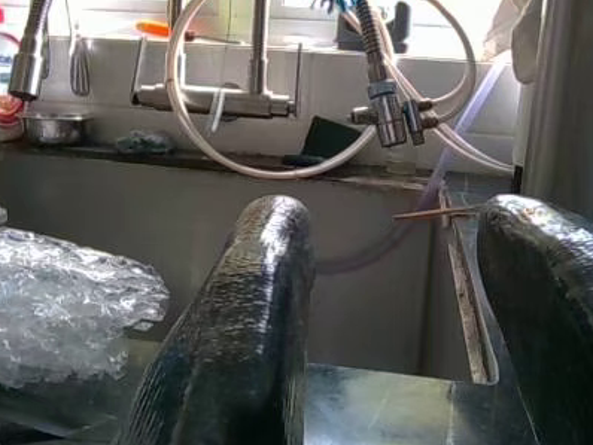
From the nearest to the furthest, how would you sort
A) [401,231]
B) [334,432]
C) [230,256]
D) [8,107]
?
[230,256] < [334,432] < [401,231] < [8,107]

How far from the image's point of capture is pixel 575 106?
1.195ft

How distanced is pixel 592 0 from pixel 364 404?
299mm

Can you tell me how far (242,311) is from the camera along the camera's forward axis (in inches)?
2.56

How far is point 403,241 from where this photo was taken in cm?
61.3

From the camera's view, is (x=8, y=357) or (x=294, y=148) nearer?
(x=8, y=357)

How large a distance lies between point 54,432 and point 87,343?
2.8 cm

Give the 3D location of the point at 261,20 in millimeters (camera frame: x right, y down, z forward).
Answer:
(-38, -219, 618)

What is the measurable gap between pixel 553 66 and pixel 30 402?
351 millimetres

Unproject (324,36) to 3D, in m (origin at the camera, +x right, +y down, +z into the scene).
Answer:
(0.033, -0.225, 0.686)

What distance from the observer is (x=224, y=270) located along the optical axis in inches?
2.87

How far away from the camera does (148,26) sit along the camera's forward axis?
740 mm

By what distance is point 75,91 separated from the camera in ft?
2.353

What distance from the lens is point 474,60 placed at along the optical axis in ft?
1.635

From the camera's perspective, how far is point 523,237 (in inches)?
3.11

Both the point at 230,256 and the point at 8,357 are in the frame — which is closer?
the point at 230,256

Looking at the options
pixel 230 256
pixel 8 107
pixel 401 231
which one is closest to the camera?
pixel 230 256

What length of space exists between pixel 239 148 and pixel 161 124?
97mm

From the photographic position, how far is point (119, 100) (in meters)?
0.710

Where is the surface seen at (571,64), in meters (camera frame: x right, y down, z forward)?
(0.179, -0.103, 0.361)

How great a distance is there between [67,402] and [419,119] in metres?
0.364

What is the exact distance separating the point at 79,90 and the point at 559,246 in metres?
0.730
